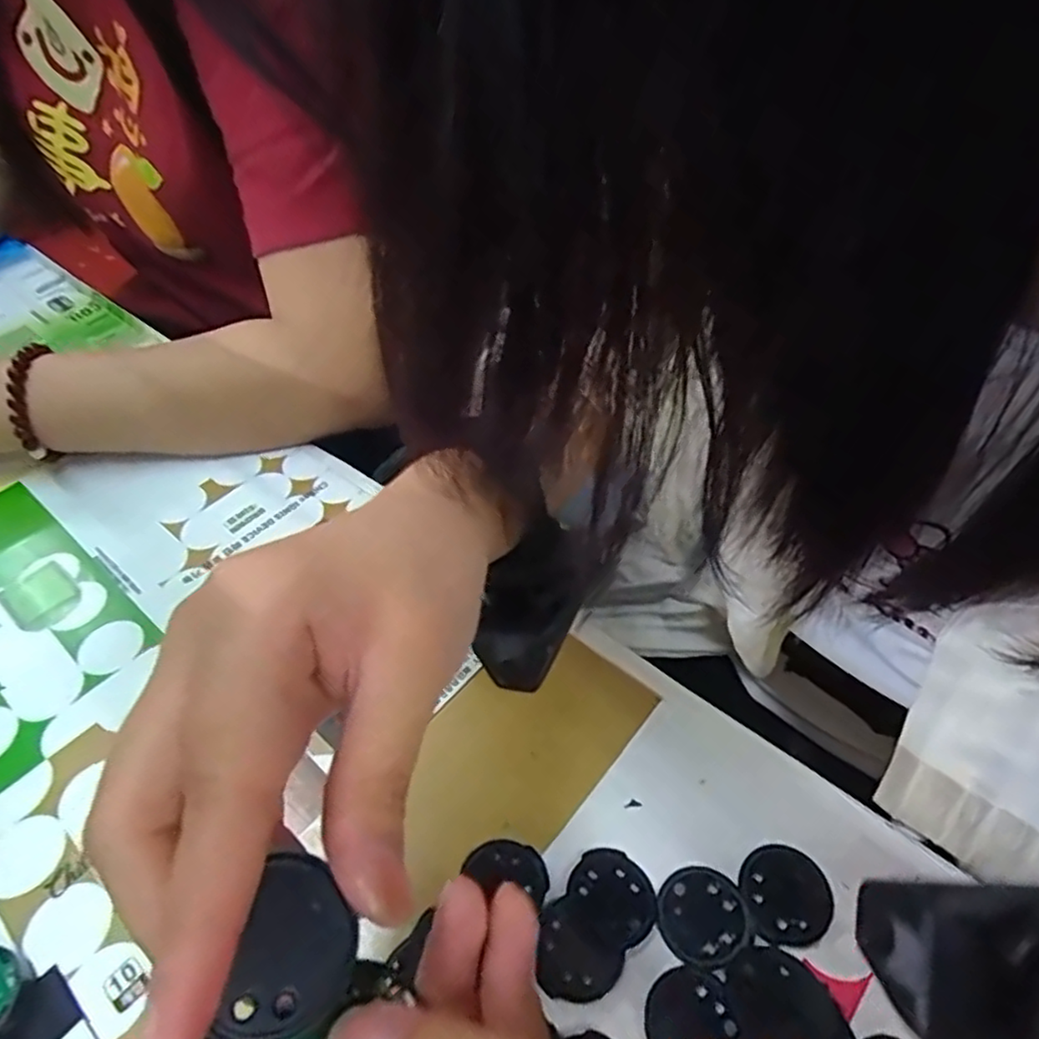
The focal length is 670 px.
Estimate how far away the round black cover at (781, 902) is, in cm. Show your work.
Endpoints: (786, 845), (786, 946)
Actual size ~ 3.4 cm
Size in the image = 946 - 845 = 101 px
Depth = focal length * actual size / size in the image = 670 * 3.4 / 101 = 22.6 cm
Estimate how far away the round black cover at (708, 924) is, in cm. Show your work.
Endpoints: (702, 866), (702, 969)
Actual size ~ 3.4 cm
Size in the image = 969 - 866 = 103 px
Depth = focal length * actual size / size in the image = 670 * 3.4 / 103 = 22.1 cm
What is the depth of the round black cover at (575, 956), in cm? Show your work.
Endpoints: (570, 899), (571, 1003)
Actual size ~ 3.3 cm
Size in the image = sqrt((571 - 570)**2 + (1003 - 899)**2) = 104 px
Depth = focal length * actual size / size in the image = 670 * 3.3 / 104 = 21.3 cm
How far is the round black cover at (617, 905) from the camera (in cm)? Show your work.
Endpoints: (581, 856), (649, 934)
Actual size ~ 3.5 cm
Size in the image = sqrt((649 - 581)**2 + (934 - 856)**2) = 103 px
Depth = focal length * actual size / size in the image = 670 * 3.5 / 103 = 22.8 cm
